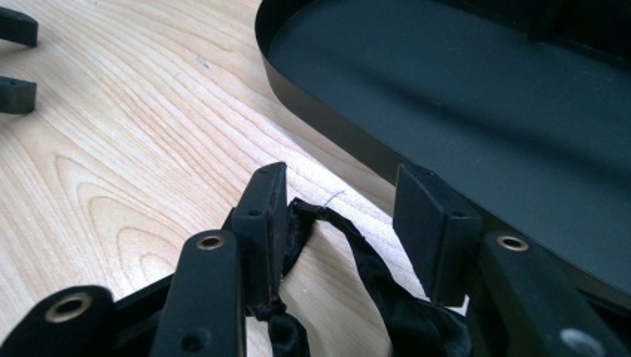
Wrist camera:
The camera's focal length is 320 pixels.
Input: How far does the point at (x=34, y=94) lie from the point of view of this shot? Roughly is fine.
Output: Seen from the camera, the point at (x=34, y=94) lies at a depth of 0.21 metres.
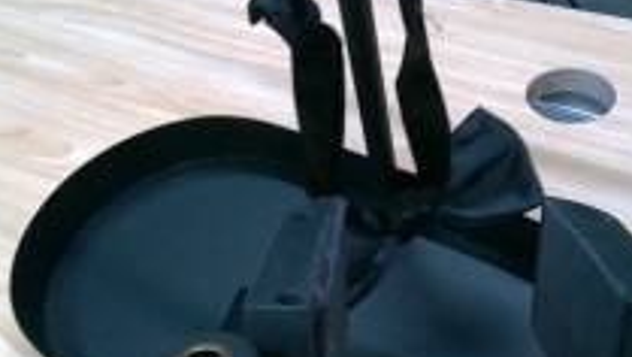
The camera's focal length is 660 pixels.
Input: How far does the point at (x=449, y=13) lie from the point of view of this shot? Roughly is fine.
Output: Seen from the camera, the point at (x=449, y=13) lies at a depth of 0.44 metres.
